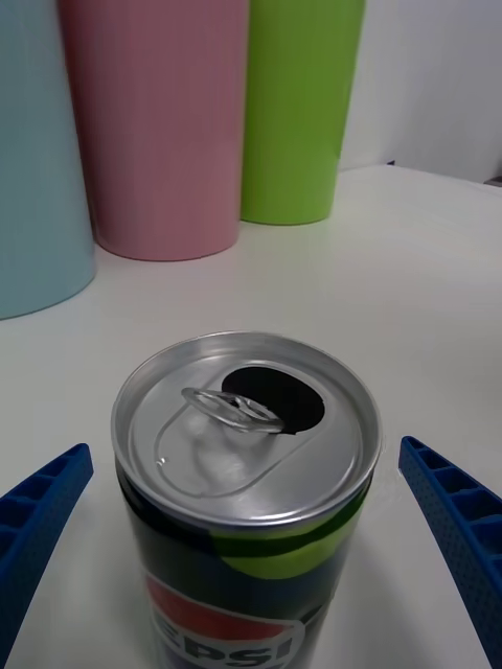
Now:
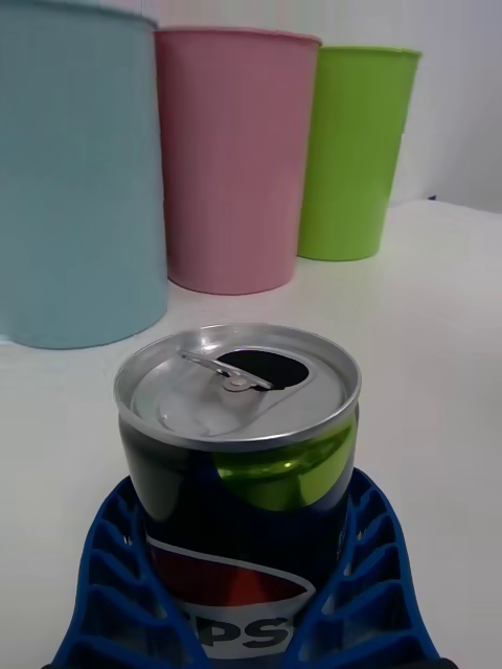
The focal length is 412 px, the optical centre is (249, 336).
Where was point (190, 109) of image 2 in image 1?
[103, 42]
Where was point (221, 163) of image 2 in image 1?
[143, 109]
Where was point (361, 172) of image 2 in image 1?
[307, 127]
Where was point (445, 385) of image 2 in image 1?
[388, 351]
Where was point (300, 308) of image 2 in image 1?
[241, 275]
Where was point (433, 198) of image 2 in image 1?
[392, 163]
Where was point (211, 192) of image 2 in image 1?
[135, 144]
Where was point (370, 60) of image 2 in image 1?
out of view
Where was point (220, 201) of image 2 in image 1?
[146, 154]
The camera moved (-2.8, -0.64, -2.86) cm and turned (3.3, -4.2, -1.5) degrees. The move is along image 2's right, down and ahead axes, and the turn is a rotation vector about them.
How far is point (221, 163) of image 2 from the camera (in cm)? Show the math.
Same point in image 1: (143, 109)
Lens distortion: small
Without the rotation = (143, 109) rotated by (-3.3, 4.2, 1.5) degrees = (183, 140)
Parallax in x = 183 - 221 = -38 px
Pixels from centre = 183 - 249 = -66 px
Depth = (focal length * move right - pixels from centre * move ahead) / parallax = (412 * (-2.8) - (-66) * (-2.86)) / (-38) = (-1153.6 - 188.76) / (-38) = -1342.36 / (-38) = 35.3 cm
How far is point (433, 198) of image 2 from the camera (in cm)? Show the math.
Same point in image 1: (392, 163)
Lens distortion: small
Without the rotation = (392, 163) rotated by (-3.3, 4.2, 1.5) degrees = (427, 190)
Parallax in y = 190 - 198 = -8 px, too small to triangulate
Estimated depth ~ 84.3 cm
